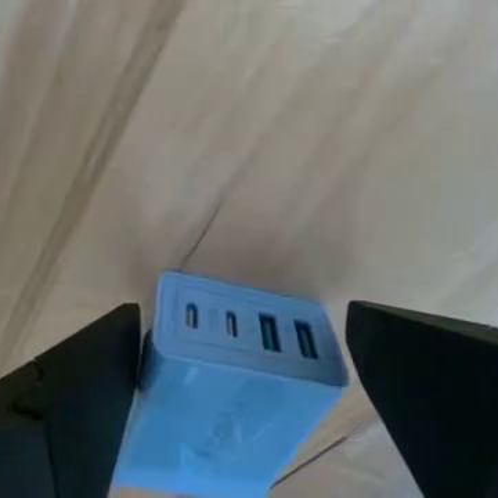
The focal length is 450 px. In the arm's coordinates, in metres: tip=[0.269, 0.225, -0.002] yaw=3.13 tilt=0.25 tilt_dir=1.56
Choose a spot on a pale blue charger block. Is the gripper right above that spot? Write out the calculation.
Pale blue charger block: at (237, 388)
Going straight down, the gripper lands at: (250, 323)
Error right in the picture ≈ -0.004 m
Error up in the picture ≈ 0.002 m
Picture right, in the arm's axes = (cos(yaw), sin(yaw)) = (cos(3.13), sin(3.13)) = (-1.000, 0.012)
Picture up, in the arm's axes = (-sin(yaw), cos(yaw)) = (-0.012, -1.000)
Move = error right * picture right + error up * picture up = -0.004 * (-1.000, 0.012) + 0.002 * (-0.012, -1.000) = (0.004, -0.002) m
Goal = tip + move = (0.269, 0.225) + (0.004, -0.002) = (0.273, 0.223) m
Length of the move = sqrt(0.004^2 + (-0.002)^2) = 0.004 m
Lined up (within 0.02 m)? 0.004 < 0.02, so yes
